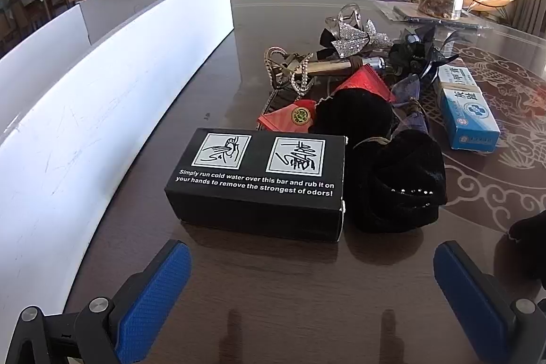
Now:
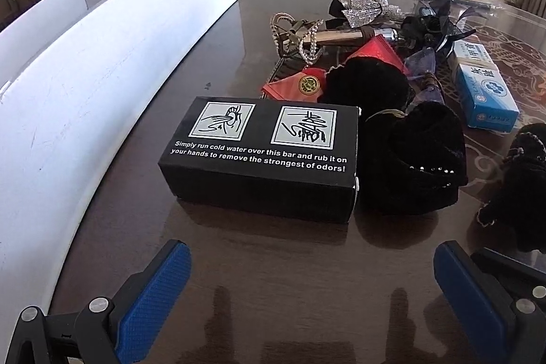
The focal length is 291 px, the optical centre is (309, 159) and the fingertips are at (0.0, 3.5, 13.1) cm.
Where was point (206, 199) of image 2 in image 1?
[208, 222]
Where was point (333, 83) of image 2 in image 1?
[323, 113]
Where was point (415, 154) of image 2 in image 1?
[397, 178]
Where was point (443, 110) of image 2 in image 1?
[423, 137]
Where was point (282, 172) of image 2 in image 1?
[276, 197]
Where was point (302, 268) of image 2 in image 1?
[297, 283]
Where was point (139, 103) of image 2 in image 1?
[143, 132]
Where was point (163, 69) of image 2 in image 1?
[165, 98]
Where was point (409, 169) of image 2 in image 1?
[391, 192]
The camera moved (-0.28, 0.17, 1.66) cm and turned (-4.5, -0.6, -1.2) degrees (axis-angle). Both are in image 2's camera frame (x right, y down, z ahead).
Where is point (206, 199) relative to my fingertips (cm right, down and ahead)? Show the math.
In image 1: (208, 222)
Lens distortion: small
With the camera's turn undone = (208, 222) rotated by (4.5, 0.6, 1.2) degrees = (212, 196)
Shift in x = 212 - 206 = 6 px, too small to triangulate
Depth ≈ 15.8 cm
Right of the camera ≈ -5.9 cm
Down from the camera ≈ 2.3 cm
Offset = (right, down, depth) - fingertips = (-5.9, 2.3, 15.8) - (0.0, 3.5, 13.1) = (-5.9, -1.2, 2.7) cm
Between the fingers? no
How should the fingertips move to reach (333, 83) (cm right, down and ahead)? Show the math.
In image 1: (323, 113)
Lens distortion: small
With the camera's turn undone = (323, 113) rotated by (4.5, 0.6, 1.2) degrees = (328, 90)
Shift in y = 90 - 83 = 7 px, too small to triangulate
Depth ≈ 18.6 cm
Right of the camera ≈ 1.6 cm
Down from the camera ≈ -5.0 cm
Offset = (right, down, depth) - fingertips = (1.6, -5.0, 18.6) - (0.0, 3.5, 13.1) = (1.6, -8.5, 5.5) cm
Between the fingers? no
